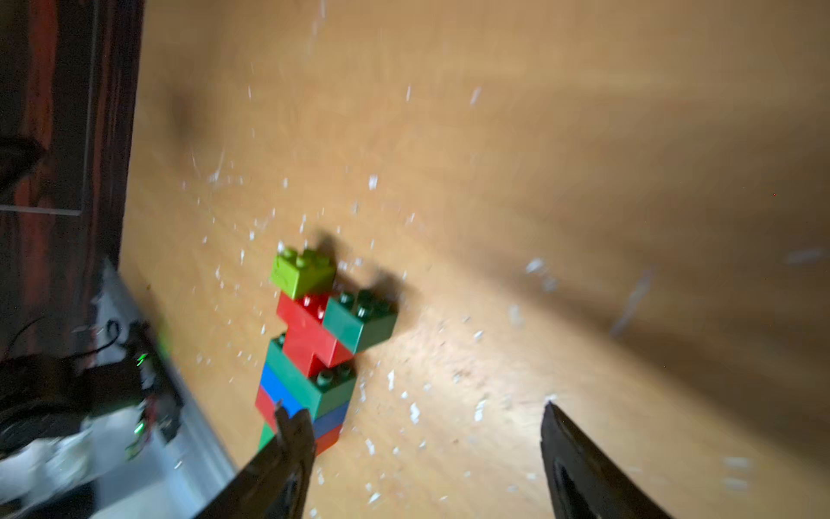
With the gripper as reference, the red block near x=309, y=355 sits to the left.
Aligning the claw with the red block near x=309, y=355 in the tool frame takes 7 cm left and 5 cm down.
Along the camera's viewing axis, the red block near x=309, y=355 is 19 cm out.
